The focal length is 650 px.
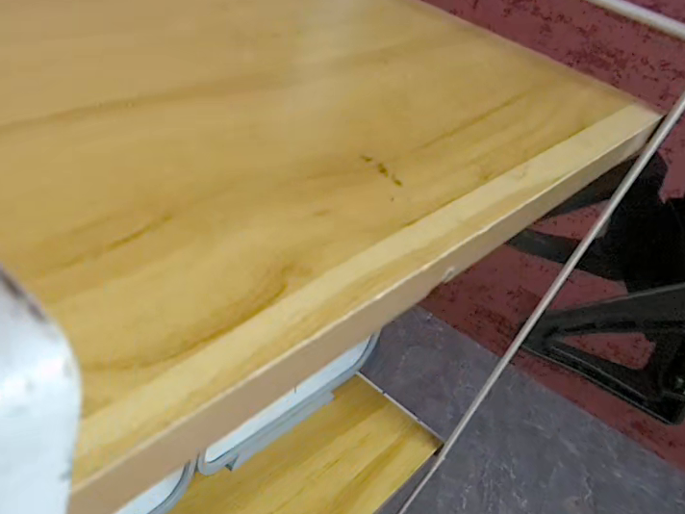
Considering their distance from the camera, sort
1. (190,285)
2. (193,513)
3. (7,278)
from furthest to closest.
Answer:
(193,513)
(190,285)
(7,278)

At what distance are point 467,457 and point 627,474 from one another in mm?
170

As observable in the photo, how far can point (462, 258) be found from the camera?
0.509ft

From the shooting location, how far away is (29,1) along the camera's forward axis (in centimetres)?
17.9

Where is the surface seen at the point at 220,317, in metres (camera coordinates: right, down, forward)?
(-0.019, 0.009, 0.101)

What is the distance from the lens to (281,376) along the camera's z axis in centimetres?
10.2

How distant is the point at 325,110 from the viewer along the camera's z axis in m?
0.185

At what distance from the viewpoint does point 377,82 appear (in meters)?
0.216

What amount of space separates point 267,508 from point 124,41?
7.82 inches

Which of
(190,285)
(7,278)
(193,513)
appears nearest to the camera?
(7,278)

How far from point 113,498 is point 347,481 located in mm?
262

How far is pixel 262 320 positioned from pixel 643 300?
0.265 meters

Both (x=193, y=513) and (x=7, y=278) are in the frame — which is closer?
(x=7, y=278)

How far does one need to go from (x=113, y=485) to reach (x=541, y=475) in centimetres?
63.3

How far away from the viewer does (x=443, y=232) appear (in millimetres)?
150

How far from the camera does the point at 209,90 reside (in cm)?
16.9

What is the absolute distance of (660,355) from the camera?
345mm

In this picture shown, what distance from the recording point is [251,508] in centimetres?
28.5

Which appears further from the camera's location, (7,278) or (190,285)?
(190,285)

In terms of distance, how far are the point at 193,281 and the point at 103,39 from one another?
9.9 centimetres

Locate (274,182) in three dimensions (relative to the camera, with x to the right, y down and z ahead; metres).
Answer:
(-0.016, -0.014, 0.142)

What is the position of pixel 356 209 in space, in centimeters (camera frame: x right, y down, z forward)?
(0.1, -0.8, 14.5)
